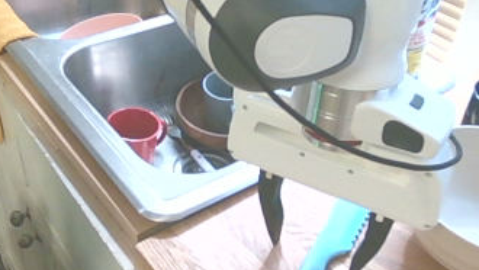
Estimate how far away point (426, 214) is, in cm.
46.8
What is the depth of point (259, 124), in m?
0.53
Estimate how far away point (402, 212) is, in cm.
48.0
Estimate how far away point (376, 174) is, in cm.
47.9
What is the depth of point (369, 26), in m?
0.40
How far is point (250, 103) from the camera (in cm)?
52.2
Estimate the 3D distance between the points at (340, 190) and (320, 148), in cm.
4.2
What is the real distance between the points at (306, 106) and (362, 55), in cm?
6.4
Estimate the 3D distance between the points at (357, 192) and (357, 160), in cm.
3.1
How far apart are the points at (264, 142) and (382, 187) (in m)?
0.11
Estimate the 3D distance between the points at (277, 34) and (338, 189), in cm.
19.7
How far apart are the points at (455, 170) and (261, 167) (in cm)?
16.9
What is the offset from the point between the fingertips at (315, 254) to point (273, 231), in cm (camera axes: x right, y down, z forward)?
-4.2, -2.3, 0.4
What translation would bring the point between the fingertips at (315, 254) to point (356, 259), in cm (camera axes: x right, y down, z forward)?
2.8, -0.6, -4.3
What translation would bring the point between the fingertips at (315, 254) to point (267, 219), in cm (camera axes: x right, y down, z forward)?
-4.8, -3.5, 0.1
